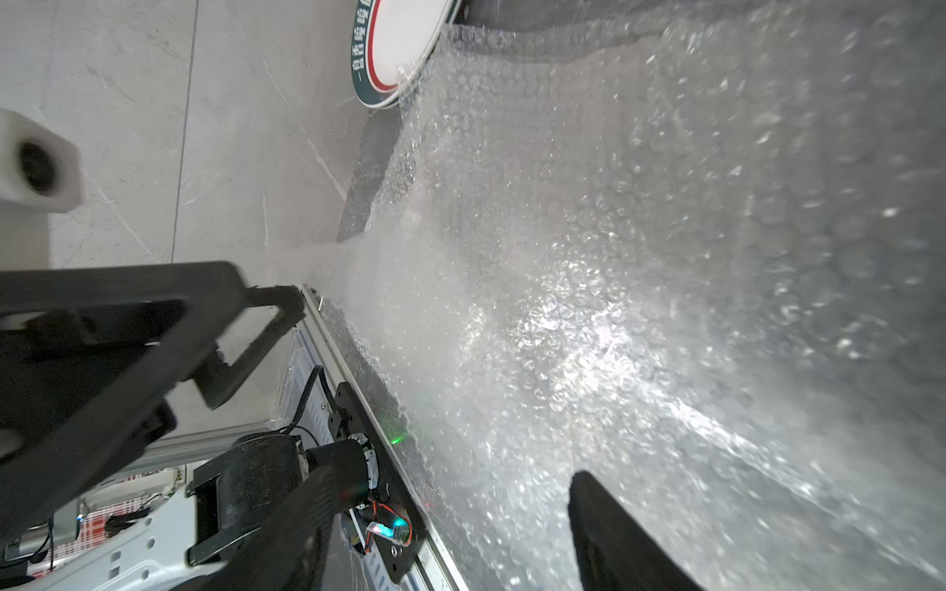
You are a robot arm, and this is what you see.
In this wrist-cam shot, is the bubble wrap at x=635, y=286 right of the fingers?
Yes.
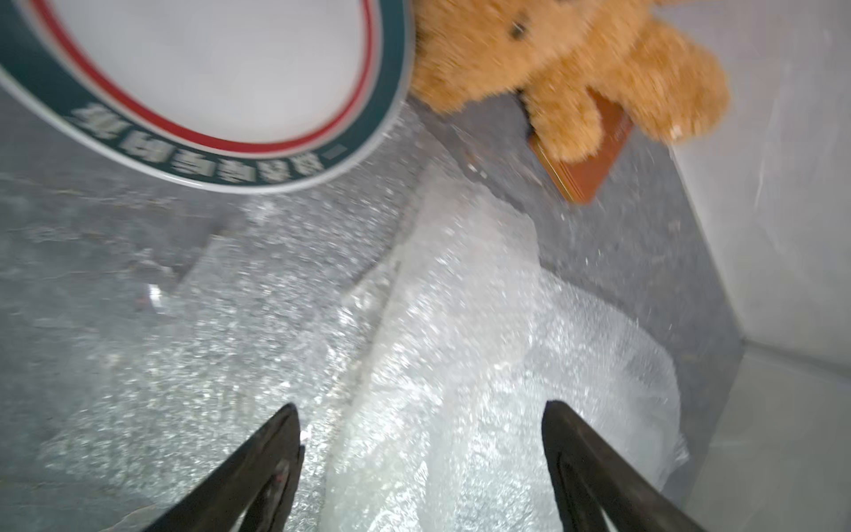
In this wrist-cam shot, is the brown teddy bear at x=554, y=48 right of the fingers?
Yes.
